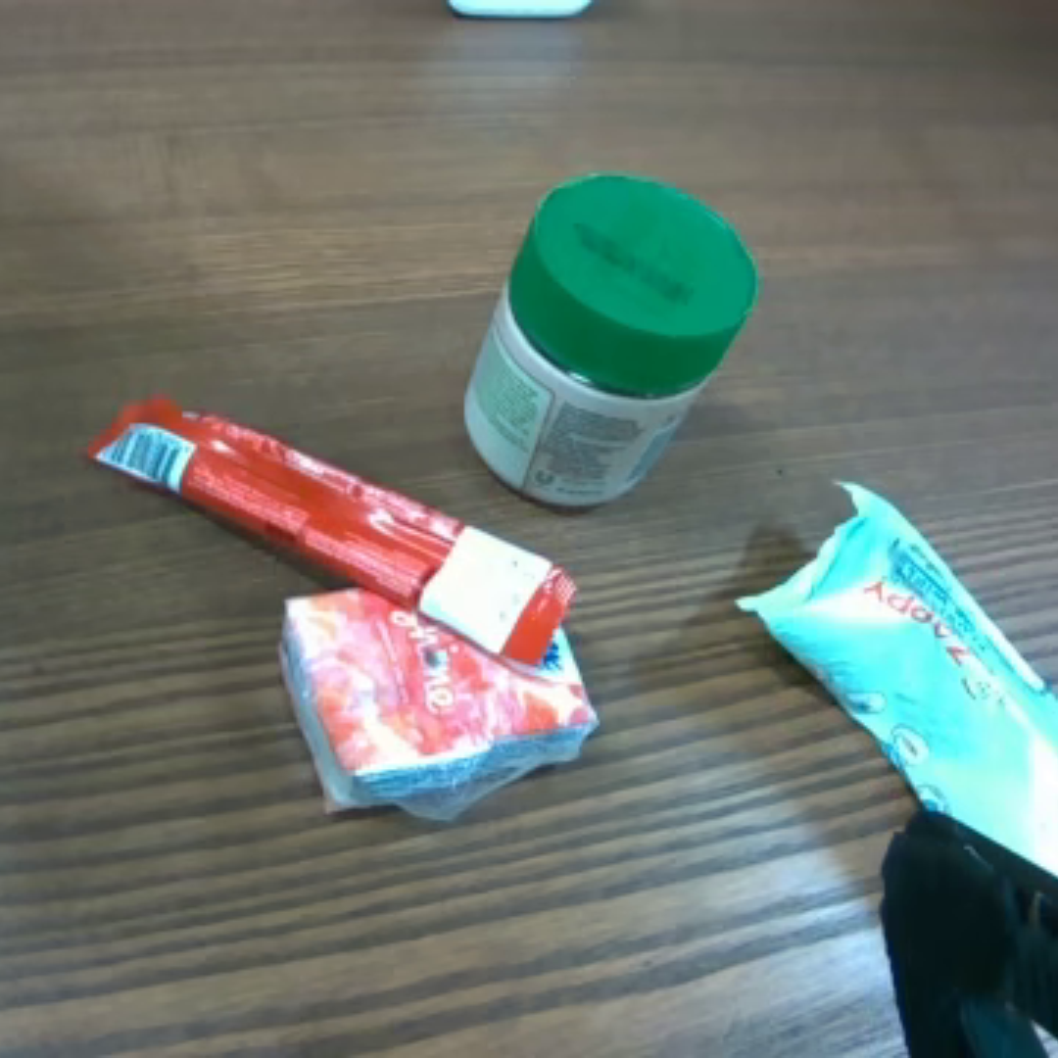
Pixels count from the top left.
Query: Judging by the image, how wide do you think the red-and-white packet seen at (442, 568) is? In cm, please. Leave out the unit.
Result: 2.5
